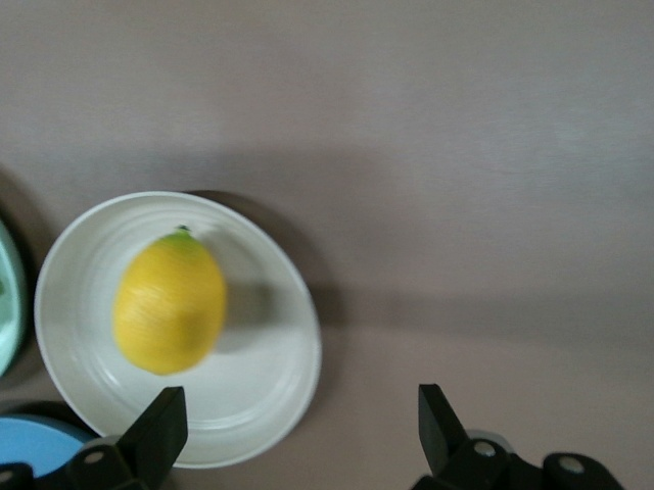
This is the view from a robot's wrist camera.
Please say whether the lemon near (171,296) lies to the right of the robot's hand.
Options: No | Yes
No
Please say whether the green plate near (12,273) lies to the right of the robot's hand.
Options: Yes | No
No
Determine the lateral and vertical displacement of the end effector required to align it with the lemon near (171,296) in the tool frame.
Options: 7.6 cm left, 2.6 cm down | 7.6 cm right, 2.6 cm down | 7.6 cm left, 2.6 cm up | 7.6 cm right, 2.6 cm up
7.6 cm left, 2.6 cm up
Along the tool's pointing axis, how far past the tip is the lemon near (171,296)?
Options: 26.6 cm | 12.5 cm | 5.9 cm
5.9 cm
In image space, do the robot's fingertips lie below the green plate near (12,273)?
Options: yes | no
yes
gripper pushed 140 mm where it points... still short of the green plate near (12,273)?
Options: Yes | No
No
